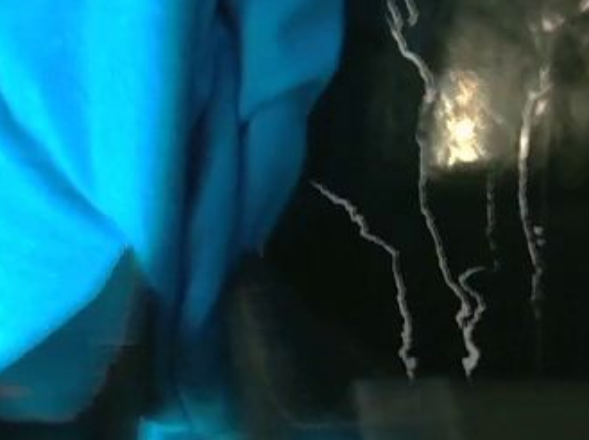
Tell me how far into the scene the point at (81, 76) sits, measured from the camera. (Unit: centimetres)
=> 14.1
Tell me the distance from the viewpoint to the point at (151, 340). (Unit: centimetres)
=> 11.7
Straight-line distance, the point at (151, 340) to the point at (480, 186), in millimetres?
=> 58
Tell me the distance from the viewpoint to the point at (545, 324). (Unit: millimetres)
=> 103
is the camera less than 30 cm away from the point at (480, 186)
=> yes
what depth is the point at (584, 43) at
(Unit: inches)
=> 3.4
